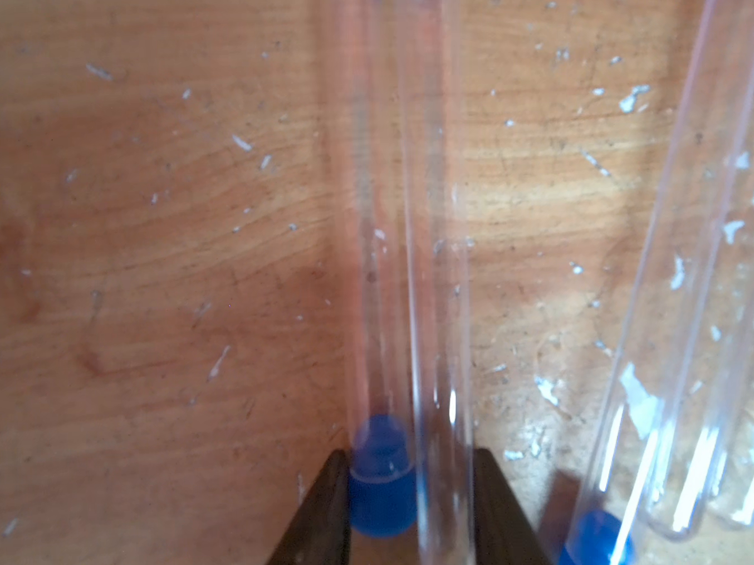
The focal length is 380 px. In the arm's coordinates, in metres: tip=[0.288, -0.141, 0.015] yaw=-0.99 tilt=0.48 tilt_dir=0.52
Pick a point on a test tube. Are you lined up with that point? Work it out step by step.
Test tube: at (367, 244)
Going straight down, the gripper lands at: (413, 467)
Error right in the picture ≈ -0.012 m
Error up in the picture ≈ 0.053 m
Picture right, in the arm's axes = (cos(yaw), sin(yaw)) = (cos(-0.99), sin(-0.99)) = (0.549, -0.836)
Picture up, in the arm's axes = (-sin(yaw), cos(yaw)) = (0.836, 0.549)
Move = error right × picture right + error up × picture up = -0.012 × (0.549, -0.836) + 0.053 × (0.836, 0.549) = (0.038, 0.039) m
Goal = tip + move = (0.288, -0.141) + (0.038, 0.039) = (0.326, -0.102) m
Length of the move = √(0.038² + 0.039²) = 0.054 m
Lined up (within 0.02 m)? 0.054 ≥ 0.02, so no
